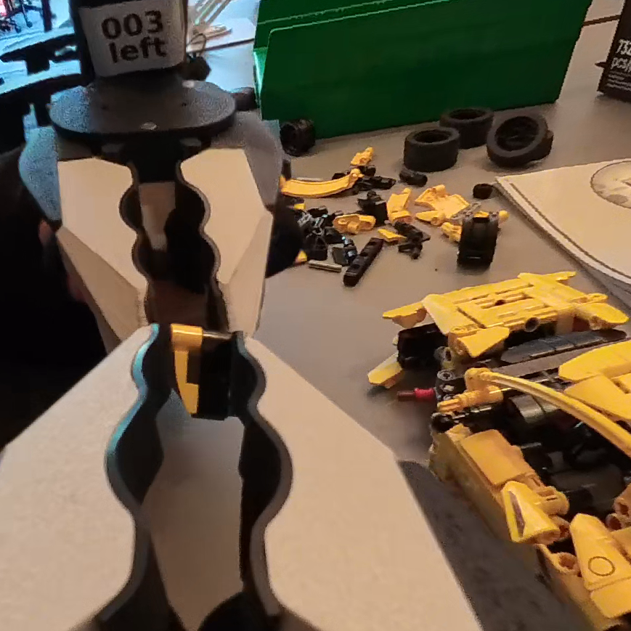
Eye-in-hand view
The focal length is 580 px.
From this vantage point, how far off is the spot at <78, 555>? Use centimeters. Depth: 6.9 cm.
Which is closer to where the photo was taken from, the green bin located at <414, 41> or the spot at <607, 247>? It's the spot at <607, 247>.
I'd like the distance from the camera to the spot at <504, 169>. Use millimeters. Approximately 534 mm.
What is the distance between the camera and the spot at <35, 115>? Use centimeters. About 130.9 cm from the camera.
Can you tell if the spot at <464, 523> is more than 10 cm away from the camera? no
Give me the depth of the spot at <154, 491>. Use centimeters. Depth: 25.2 cm.
